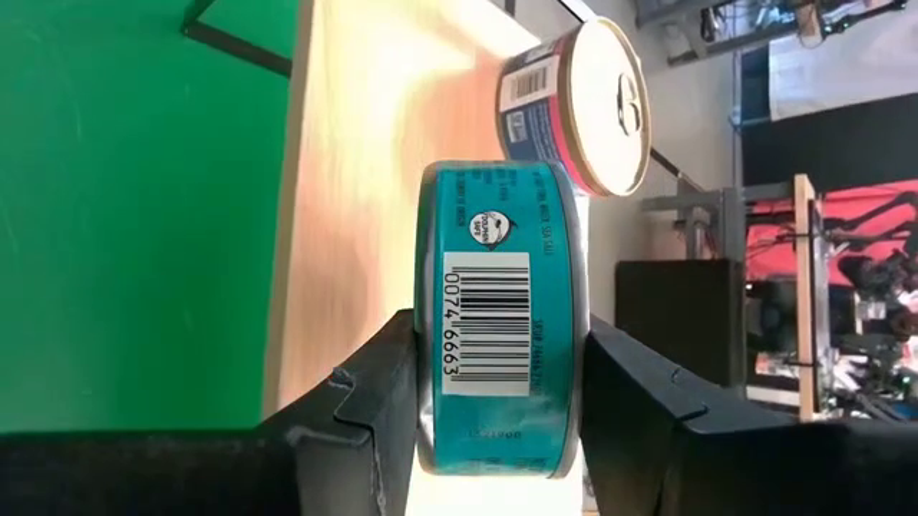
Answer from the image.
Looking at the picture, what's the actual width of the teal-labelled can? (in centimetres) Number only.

3.3

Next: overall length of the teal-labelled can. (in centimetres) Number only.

6.6

